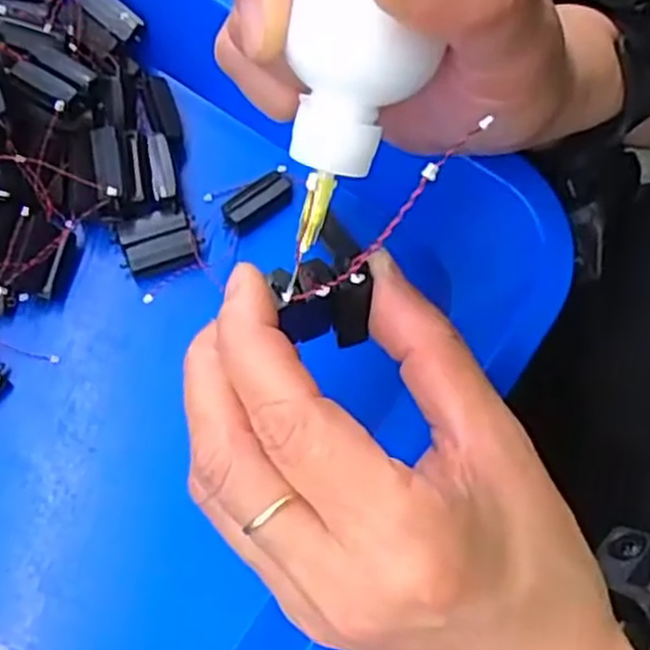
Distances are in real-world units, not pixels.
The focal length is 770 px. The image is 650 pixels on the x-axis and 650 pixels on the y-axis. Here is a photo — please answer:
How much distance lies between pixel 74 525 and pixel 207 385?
0.381 feet

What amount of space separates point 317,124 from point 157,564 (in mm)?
171

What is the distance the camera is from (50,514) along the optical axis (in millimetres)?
272

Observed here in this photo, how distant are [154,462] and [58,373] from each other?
0.166ft

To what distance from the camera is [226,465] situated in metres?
0.180

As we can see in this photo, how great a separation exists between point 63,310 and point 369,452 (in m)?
0.166

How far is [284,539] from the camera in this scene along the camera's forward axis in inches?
7.09

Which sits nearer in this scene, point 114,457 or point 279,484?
point 279,484

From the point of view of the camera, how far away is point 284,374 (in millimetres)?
179

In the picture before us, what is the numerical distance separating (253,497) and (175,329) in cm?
12.3

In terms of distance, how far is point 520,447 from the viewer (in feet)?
0.680

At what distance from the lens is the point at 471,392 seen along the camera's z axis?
0.205 metres

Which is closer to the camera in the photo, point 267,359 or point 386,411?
point 267,359

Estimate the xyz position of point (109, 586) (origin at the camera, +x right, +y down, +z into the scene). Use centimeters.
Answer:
(-7.6, 9.3, 26.5)

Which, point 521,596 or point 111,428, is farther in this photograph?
point 111,428

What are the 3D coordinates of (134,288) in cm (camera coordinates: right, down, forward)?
(-7.4, -1.4, 29.5)

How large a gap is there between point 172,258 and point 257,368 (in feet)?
0.408

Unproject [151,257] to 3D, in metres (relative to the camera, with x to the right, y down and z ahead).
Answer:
(-0.066, -0.026, 0.291)

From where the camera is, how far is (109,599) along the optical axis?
0.263 m

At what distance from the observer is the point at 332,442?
0.173m

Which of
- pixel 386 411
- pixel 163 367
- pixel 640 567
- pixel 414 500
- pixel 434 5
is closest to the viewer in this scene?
pixel 434 5

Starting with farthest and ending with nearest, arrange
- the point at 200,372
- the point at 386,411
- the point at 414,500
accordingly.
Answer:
the point at 386,411
the point at 200,372
the point at 414,500

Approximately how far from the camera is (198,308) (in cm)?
29.0
